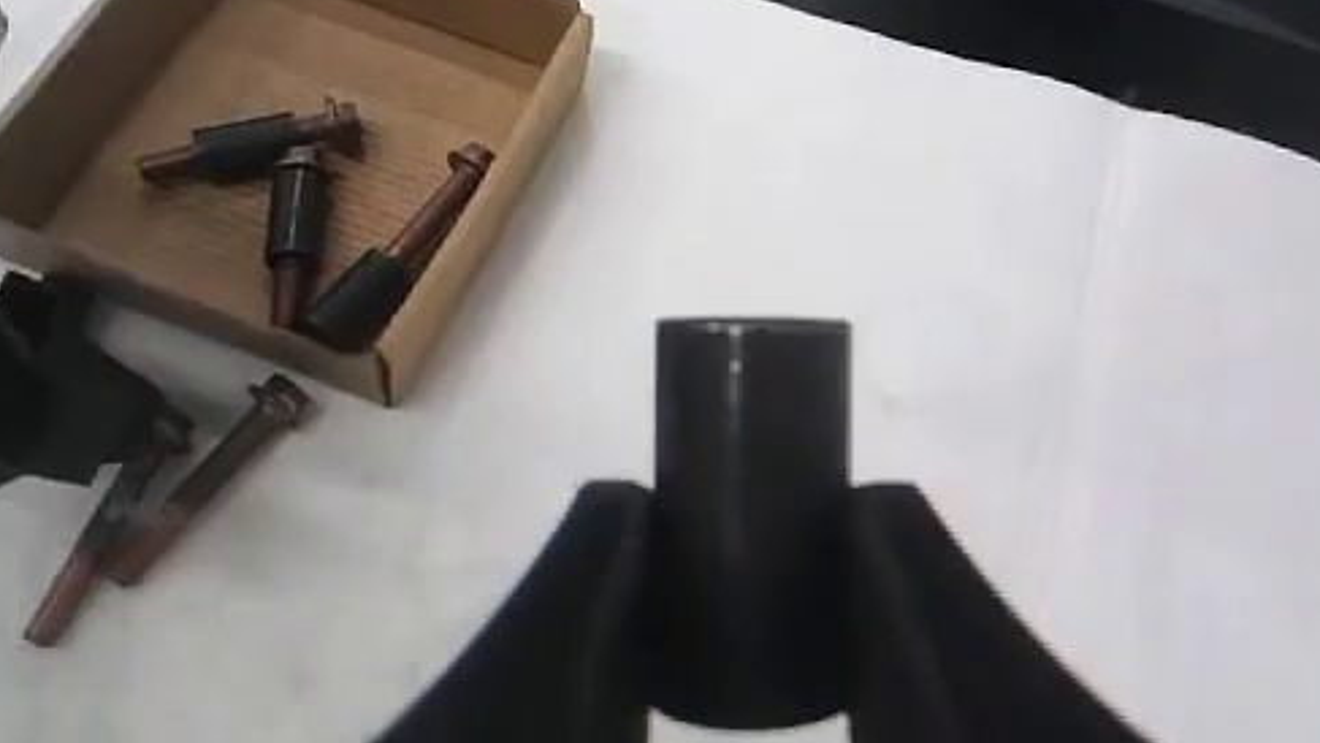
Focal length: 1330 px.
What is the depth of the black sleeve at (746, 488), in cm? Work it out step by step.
Actual size ≈ 3.4 cm
Edge pixels: (746, 318), (746, 728)
Size in the image = 728 − 318 = 410 px
Depth = focal length × actual size ÷ size in the image = 1330 × 3.4 ÷ 410 = 11.0 cm
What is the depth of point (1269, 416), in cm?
46.7
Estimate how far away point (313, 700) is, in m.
0.386
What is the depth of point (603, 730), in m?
0.086
